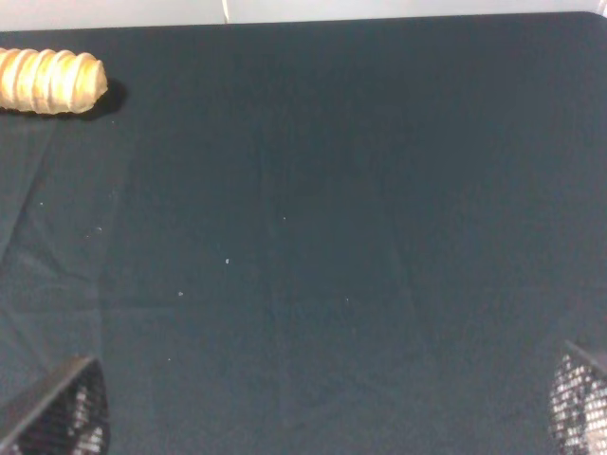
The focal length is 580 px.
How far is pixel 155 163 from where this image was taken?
0.51 metres

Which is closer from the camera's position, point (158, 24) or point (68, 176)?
point (68, 176)

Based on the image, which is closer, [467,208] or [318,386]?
[318,386]

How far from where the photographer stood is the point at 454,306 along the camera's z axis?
41.2 cm

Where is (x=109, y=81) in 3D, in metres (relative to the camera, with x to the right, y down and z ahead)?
(-0.198, -0.148, 0.590)

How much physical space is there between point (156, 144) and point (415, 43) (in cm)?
29.6

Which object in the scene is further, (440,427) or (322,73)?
(322,73)

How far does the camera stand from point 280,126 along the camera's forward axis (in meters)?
0.54

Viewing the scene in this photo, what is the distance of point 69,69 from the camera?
1.774 feet

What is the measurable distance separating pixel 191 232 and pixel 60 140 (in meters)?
0.17

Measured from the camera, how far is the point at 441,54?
608 millimetres

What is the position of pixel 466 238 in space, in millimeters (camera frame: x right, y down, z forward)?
(125, 8, 450)

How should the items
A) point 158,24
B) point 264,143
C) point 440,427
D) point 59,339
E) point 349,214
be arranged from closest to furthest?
point 440,427 < point 59,339 < point 349,214 < point 264,143 < point 158,24

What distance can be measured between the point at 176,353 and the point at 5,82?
327 millimetres

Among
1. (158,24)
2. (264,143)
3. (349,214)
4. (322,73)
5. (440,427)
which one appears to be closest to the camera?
(440,427)

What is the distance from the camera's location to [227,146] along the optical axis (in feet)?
1.72

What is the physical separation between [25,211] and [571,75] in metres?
0.52

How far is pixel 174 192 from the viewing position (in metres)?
0.49

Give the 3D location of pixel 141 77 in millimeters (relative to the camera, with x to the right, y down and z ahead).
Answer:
(-167, -154, 595)

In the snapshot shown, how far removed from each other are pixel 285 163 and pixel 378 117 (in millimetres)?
106

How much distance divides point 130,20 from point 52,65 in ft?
0.47

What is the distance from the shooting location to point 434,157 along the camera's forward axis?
0.51 metres

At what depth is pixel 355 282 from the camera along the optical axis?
426mm
